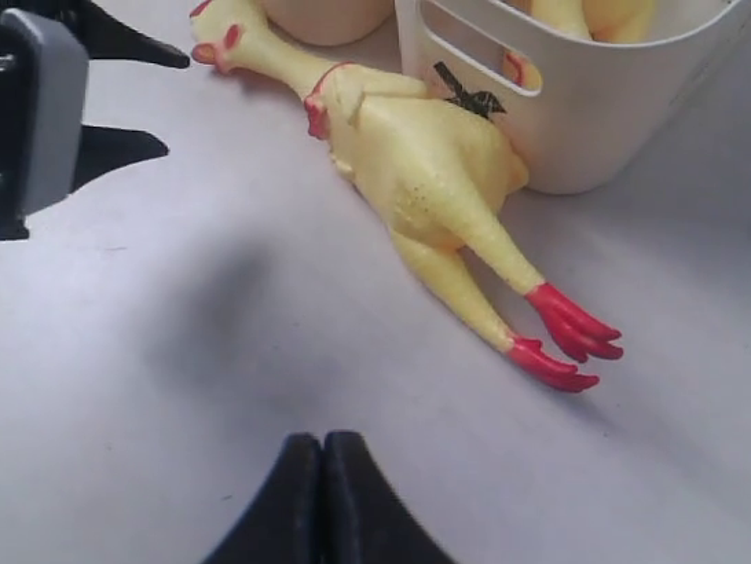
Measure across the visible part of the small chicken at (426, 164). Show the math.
Physical span ≈ 7.6 cm
Edges: (378, 214), (475, 115)
Apparent span = √((475 − 378)² + (214 − 115)²) = 139 px
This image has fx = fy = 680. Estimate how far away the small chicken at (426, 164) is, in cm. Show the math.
Distance from the camera = focal length × physical span / apparent span = 680 × 7.6 / 139 = 37.2 cm
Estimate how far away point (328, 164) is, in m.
0.454
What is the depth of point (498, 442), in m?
0.372
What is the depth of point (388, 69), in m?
0.478
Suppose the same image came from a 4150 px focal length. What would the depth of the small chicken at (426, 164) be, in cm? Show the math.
Distance from the camera = focal length × physical span / apparent span = 4150 × 7.6 / 139 = 226.9 cm
